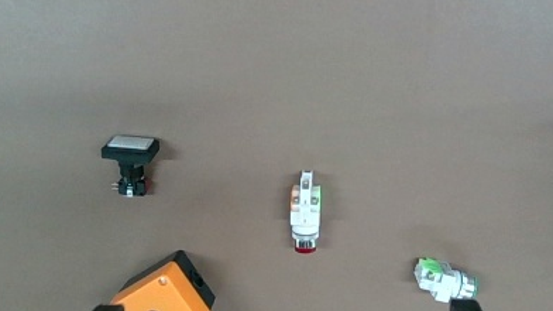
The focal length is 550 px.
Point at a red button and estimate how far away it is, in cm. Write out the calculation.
Position in the image: (306, 212)
Edge pixels: (305, 171), (305, 252)
Size in pixels = 252 − 171 = 81 px
Real size ≈ 8.4 cm
Distance = focal length × real size / size in pixels = 550 × 8.4 / 81 = 57.0 cm
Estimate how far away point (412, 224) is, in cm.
59.0
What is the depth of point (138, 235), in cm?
59.4
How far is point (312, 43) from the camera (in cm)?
55.7
